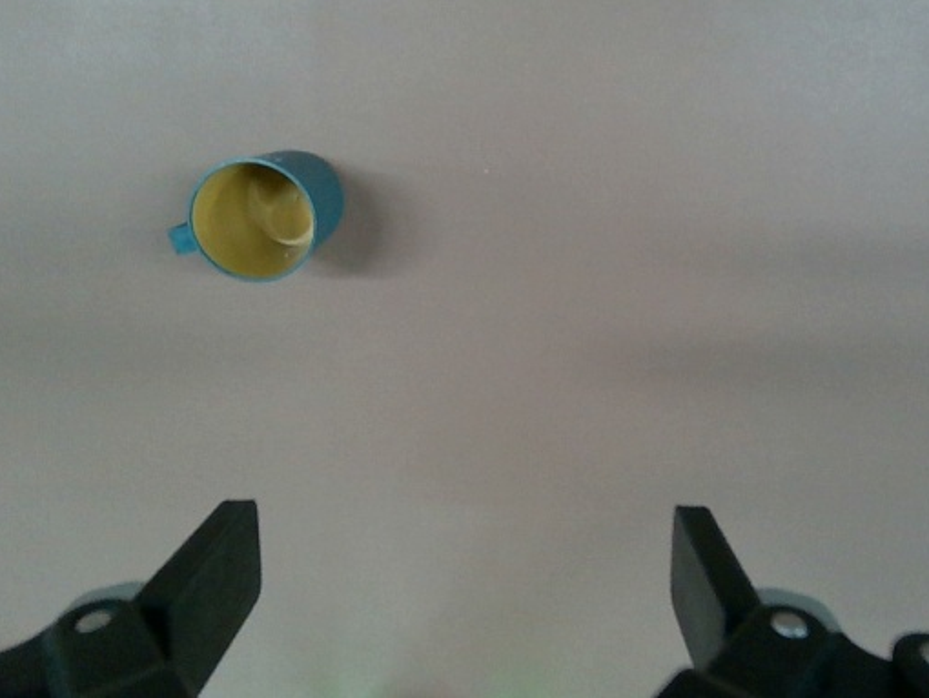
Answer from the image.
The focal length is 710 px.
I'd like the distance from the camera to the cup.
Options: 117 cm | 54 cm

54 cm

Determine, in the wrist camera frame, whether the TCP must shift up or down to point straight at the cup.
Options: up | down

up

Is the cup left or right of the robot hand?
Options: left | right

left

